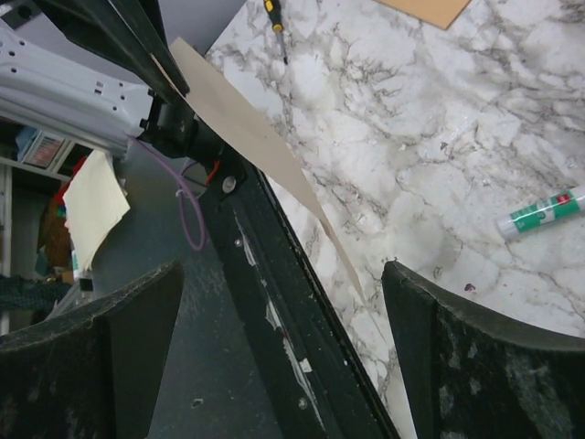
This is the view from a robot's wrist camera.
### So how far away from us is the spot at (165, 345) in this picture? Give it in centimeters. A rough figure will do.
13cm

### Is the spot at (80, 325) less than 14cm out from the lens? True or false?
True

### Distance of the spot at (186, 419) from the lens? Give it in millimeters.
536mm

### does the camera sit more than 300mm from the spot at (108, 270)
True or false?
True

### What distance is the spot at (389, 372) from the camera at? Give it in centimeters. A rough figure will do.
37cm

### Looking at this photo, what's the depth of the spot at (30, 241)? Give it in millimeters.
2594mm

